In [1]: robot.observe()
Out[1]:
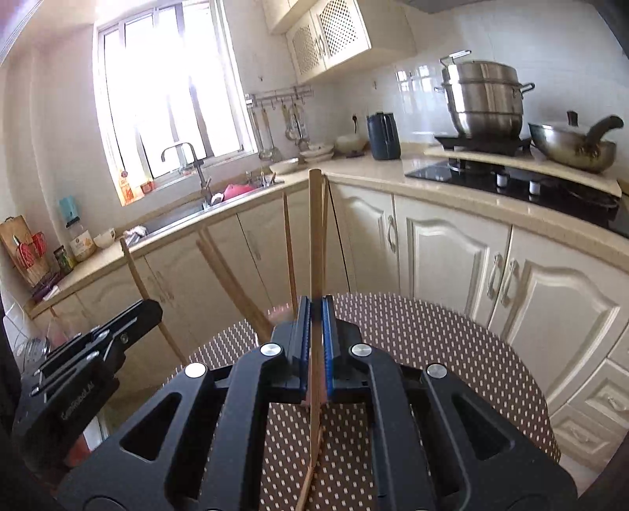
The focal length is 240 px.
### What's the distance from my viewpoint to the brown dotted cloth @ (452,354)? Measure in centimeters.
approx. 27.4 centimetres

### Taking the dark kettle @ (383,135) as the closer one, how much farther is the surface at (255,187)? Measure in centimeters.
approx. 18.3 centimetres

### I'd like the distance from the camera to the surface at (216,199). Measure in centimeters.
approx. 110.3 centimetres

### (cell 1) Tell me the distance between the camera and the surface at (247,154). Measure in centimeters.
approx. 145.0 centimetres

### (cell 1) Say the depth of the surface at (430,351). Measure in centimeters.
approx. 29.2 centimetres

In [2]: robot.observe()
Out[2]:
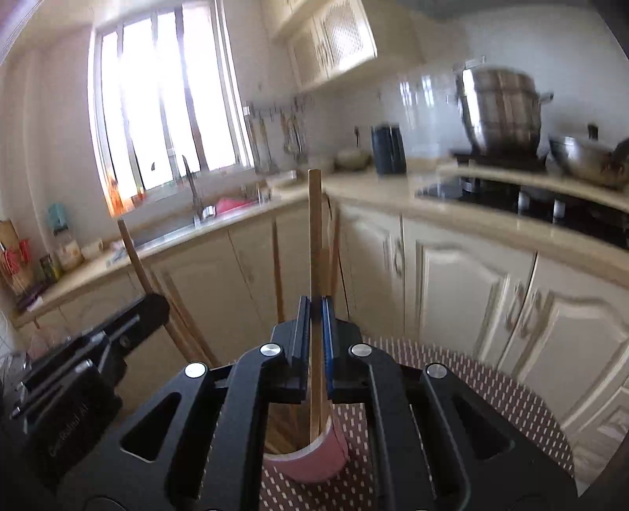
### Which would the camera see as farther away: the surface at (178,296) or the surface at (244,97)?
the surface at (244,97)

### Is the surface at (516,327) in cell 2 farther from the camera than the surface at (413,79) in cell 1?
no

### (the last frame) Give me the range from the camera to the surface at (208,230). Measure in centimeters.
approx. 82.3 centimetres

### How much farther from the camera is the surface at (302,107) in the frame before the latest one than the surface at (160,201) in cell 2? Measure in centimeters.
31.1 centimetres

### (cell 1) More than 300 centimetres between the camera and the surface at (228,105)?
no

